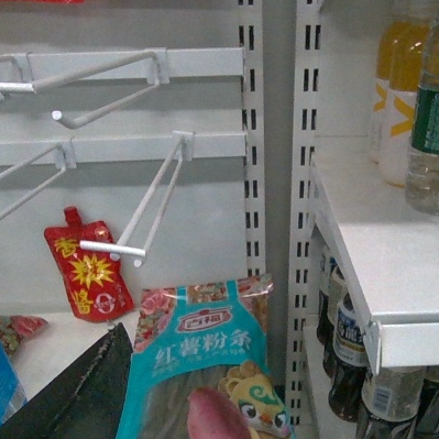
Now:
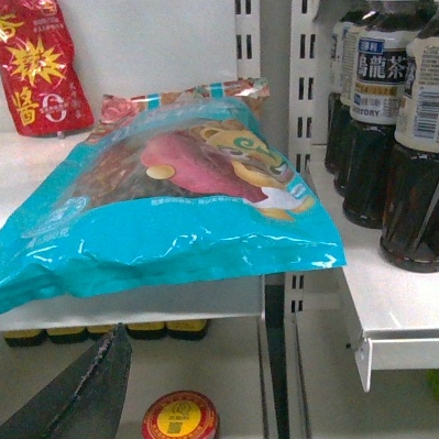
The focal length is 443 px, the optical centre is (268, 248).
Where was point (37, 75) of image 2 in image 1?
[93, 281]
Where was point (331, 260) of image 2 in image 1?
out of view
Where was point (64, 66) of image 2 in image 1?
[112, 272]
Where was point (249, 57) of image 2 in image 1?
[256, 254]
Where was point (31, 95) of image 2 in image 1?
[87, 295]
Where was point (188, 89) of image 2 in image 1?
[209, 283]
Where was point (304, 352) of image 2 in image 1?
out of view
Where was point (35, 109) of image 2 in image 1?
[90, 305]
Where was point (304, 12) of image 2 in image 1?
[300, 226]
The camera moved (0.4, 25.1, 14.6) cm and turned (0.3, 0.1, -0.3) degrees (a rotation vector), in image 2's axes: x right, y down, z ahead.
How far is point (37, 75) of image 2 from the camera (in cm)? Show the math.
Match in image 1: (93, 281)
Lens distortion: small
Without the rotation = (93, 281) rotated by (-0.3, -0.1, 0.3) degrees = (92, 282)
Disparity in y = 282 - 75 = 207 px
Pixels from centre = 282 - 248 = 34 px
Depth = (focal length * move down - pixels from centre * move ahead) / disparity = (443 * 25.1 - 34 * 14.6) / 207 = (11119.3 - 496.4) / 207 = 10622.9 / 207 = 51.3 cm
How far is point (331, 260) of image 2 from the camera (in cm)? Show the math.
Match in image 1: out of view, so can't triangulate
Estimated depth ≈ 23.9 cm
